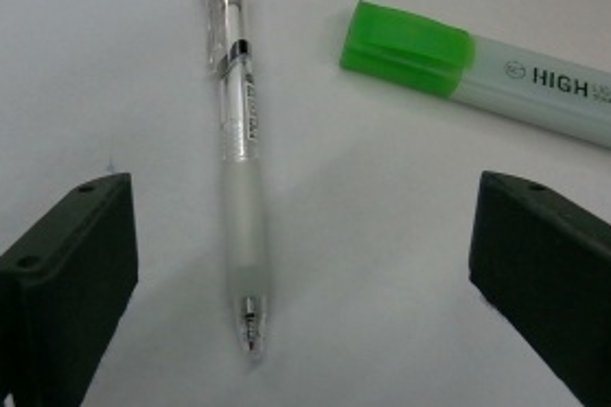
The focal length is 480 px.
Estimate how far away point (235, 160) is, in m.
0.145
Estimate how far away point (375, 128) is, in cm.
15.9
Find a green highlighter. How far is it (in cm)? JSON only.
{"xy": [609, 110], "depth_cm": 15.4}
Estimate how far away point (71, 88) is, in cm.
15.3
